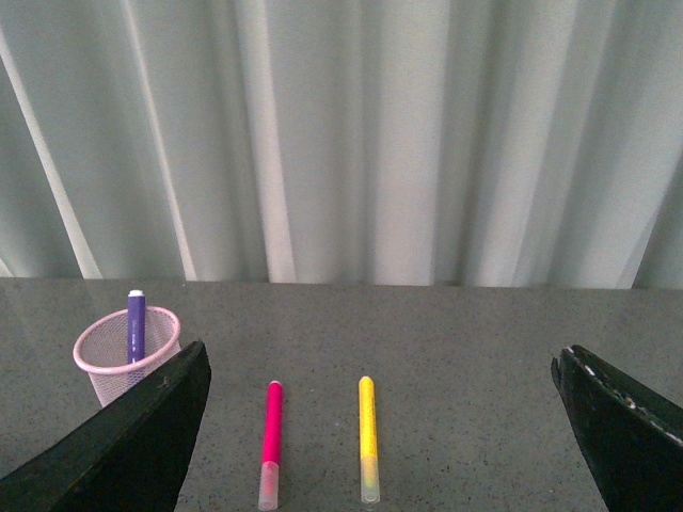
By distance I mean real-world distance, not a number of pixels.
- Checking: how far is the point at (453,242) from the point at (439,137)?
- 189 mm
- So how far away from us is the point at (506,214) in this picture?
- 603 mm
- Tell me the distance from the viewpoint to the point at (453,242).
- 670 mm
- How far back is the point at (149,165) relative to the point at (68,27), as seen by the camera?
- 108 mm
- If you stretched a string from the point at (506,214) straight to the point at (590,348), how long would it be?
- 206 mm
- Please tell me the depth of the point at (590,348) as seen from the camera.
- 517 mm
